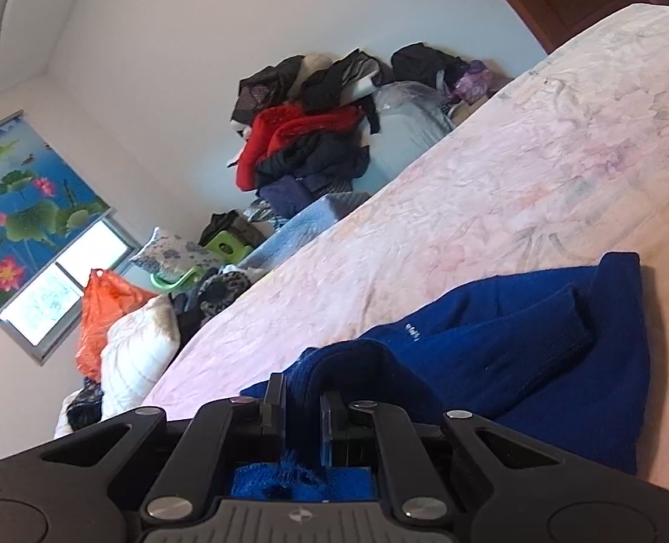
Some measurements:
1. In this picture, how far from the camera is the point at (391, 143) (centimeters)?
Close to 189.3 cm.
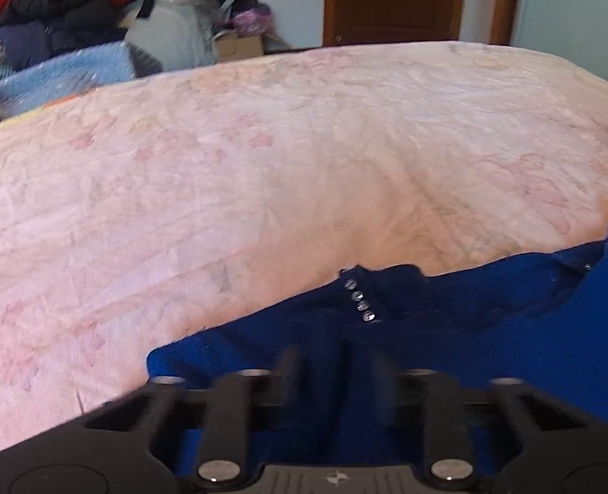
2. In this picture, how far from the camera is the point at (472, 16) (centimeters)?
Close to 201.5 cm.
